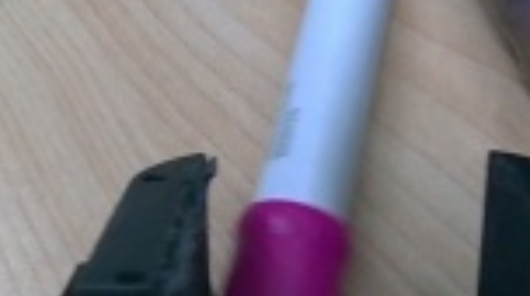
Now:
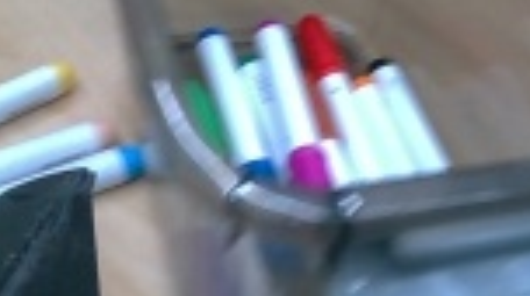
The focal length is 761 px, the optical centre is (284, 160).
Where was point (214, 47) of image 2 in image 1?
out of view
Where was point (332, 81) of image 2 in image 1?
out of view
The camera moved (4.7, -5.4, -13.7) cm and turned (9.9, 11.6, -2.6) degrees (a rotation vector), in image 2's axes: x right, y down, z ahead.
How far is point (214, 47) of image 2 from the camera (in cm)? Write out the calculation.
In image 1: out of view, so can't triangulate
Depth ≈ 35.4 cm
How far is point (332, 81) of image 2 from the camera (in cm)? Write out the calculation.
In image 1: out of view, so can't triangulate
Depth ≈ 35.2 cm
